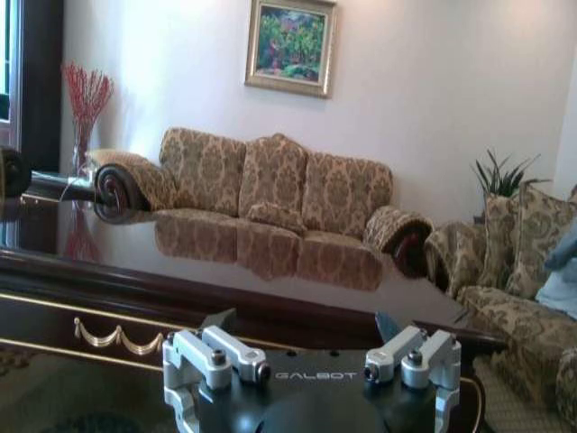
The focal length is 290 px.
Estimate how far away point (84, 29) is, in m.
2.838
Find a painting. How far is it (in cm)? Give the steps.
Position in the image: (291, 31)
Opposite edges: (249, 42), (332, 49)
Size in the image = sqrt((332 - 249)^2 + (49 - 42)^2) = 83 px
Real size: about 79.3 cm
Depth = focal length * real size / size in the image = 290 * 79.3 / 83 = 277.1 cm
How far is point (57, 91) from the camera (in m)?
2.811
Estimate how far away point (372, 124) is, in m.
2.809
